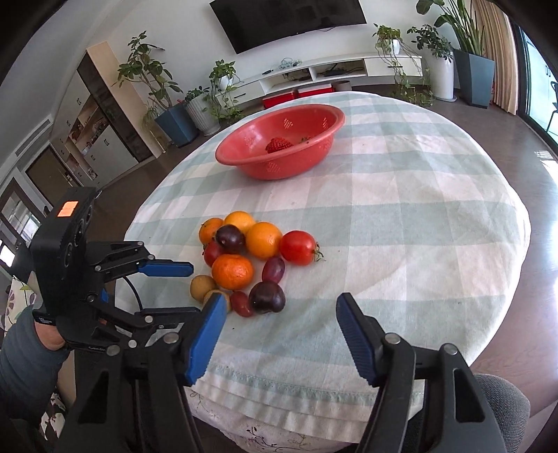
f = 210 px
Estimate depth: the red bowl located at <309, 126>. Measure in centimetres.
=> 33 cm
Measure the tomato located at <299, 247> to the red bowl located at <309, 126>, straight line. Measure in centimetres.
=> 25 cm
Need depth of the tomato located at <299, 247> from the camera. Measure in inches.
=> 7 in
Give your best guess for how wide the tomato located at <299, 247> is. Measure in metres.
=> 0.03 m
